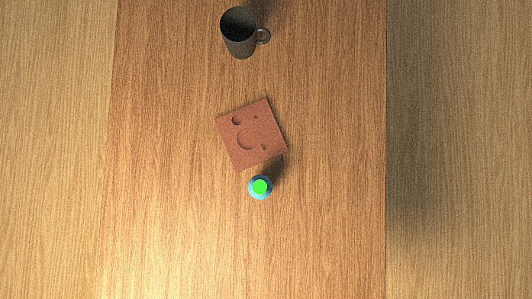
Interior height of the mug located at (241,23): 100 millimeters
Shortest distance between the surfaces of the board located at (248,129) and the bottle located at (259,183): 27 millimeters
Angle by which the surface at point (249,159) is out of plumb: 90°
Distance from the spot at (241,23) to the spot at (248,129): 254 millimeters
